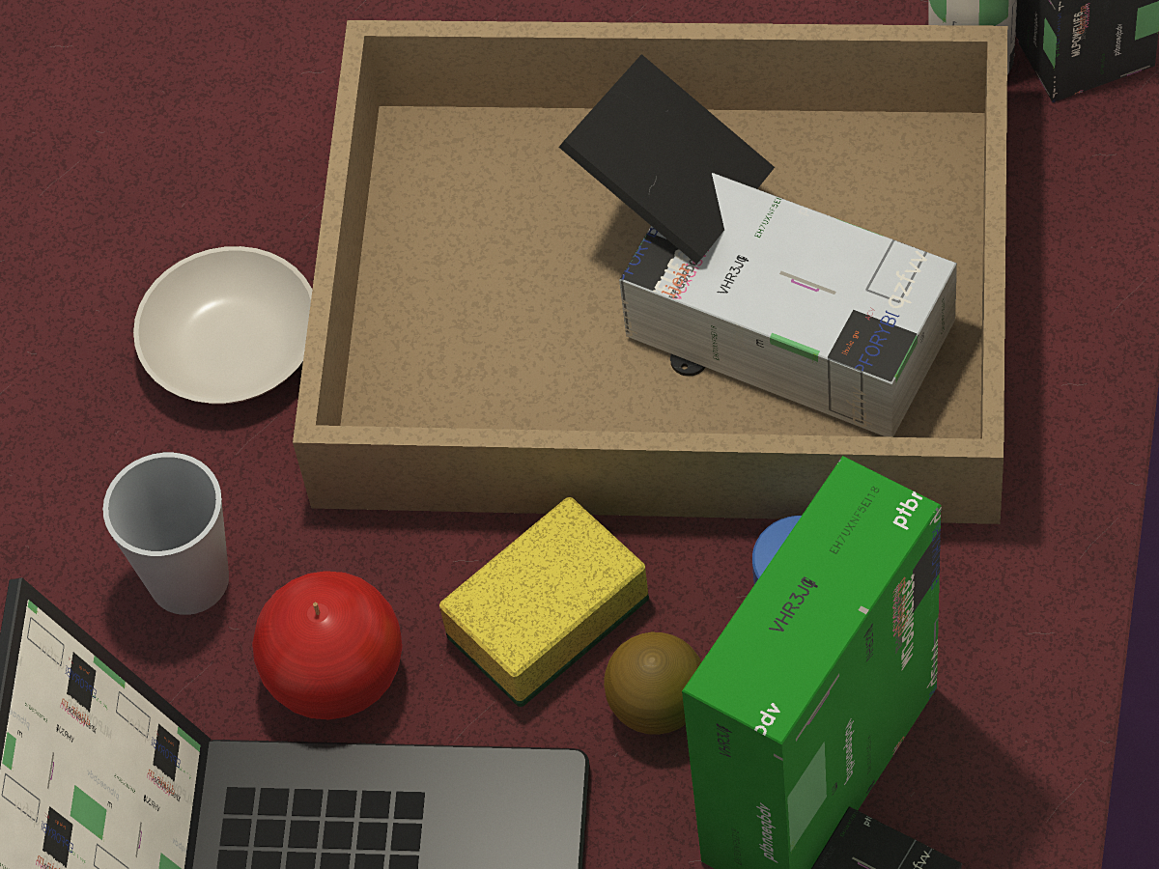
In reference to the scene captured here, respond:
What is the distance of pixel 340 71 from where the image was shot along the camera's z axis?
2221 mm

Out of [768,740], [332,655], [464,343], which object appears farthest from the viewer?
[464,343]

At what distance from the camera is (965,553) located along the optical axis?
2.010m

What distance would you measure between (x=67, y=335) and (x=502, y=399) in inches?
10.74

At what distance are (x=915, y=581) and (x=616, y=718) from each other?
235 mm

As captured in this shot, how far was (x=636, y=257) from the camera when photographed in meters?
2.049

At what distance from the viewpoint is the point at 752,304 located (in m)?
2.026

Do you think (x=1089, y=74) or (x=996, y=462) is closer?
(x=996, y=462)

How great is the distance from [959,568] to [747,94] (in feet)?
1.134

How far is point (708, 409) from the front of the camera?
2069mm

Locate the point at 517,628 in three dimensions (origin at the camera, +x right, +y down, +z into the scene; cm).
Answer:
(-3.5, 10.8, 196.2)

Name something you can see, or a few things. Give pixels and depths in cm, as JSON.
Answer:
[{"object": "box", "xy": [816, 674], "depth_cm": 174.5}, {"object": "cup", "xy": [169, 520], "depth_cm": 202.6}]

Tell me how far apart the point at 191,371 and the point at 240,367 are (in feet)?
0.097

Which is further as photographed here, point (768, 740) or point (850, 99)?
point (850, 99)

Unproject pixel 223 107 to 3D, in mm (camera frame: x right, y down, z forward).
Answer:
(-224, -206, 2214)

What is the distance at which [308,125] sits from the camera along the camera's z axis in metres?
2.202

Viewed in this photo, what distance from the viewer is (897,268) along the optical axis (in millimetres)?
2031

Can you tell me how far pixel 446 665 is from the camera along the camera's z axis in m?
1.998
